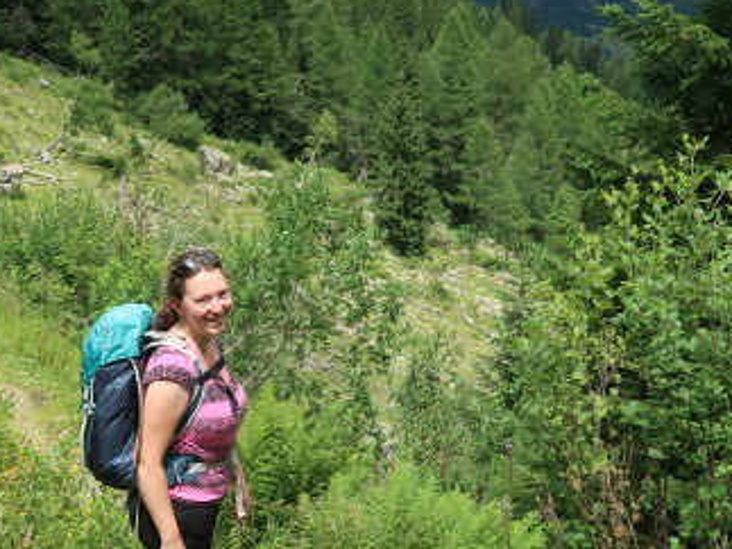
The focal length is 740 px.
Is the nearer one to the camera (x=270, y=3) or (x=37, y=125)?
(x=37, y=125)

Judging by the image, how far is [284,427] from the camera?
20.7 ft

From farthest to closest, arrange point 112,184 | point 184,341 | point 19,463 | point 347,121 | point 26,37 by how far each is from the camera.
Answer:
point 347,121 → point 26,37 → point 112,184 → point 19,463 → point 184,341

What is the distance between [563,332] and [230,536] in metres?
2.97

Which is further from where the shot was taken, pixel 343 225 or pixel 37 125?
pixel 37 125

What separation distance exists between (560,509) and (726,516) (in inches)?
47.4

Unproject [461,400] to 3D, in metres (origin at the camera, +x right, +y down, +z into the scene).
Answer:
(1.56, 2.13, 12.58)

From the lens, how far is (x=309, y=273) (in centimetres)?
737

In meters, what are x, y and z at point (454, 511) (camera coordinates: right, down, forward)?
(0.61, 1.68, 5.25)

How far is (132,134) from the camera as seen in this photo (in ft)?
116

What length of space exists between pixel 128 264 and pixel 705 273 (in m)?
7.46

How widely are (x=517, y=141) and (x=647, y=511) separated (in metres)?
64.4

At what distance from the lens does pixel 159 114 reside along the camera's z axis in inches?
1705

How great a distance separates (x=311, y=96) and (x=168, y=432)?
60195 mm

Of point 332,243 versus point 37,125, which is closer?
point 332,243

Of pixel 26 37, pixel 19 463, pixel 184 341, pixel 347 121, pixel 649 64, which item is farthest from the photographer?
pixel 347 121

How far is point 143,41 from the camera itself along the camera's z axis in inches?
2024

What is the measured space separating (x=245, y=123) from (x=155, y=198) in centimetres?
4200

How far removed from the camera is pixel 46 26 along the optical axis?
47.1m

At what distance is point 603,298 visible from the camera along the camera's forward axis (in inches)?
166

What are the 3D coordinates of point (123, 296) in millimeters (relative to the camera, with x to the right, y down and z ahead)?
(-2997, 266, 8880)

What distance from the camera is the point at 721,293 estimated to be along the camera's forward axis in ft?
12.1

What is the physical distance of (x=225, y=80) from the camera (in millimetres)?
53544
